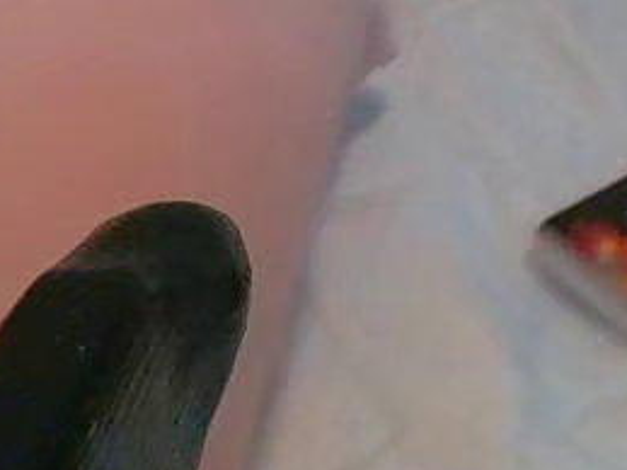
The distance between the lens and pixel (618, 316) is 319 mm.
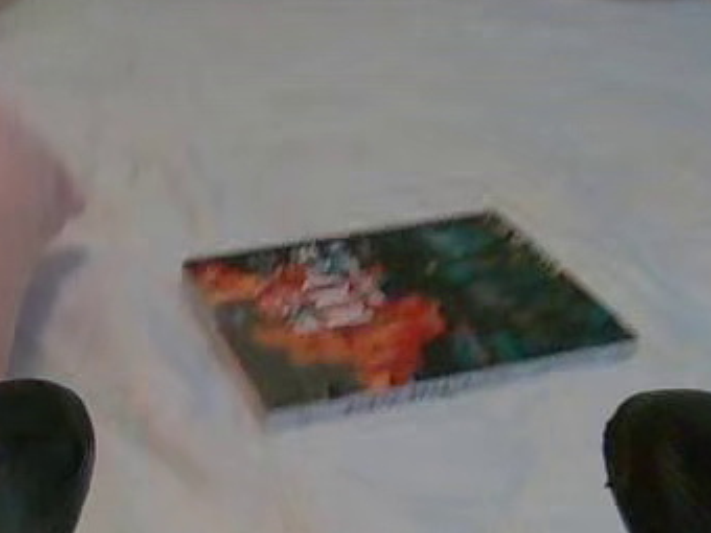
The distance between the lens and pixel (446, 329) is 442 mm.
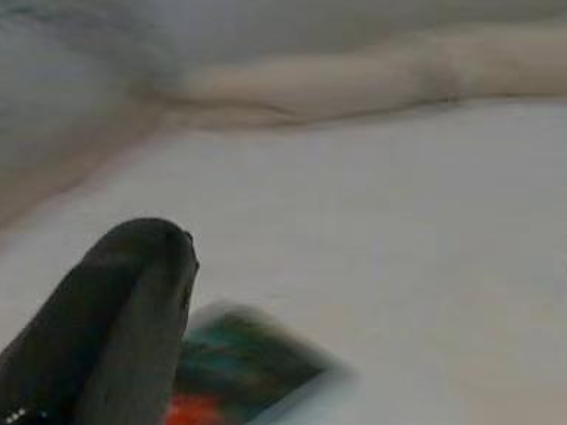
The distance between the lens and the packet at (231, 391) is 415 mm.
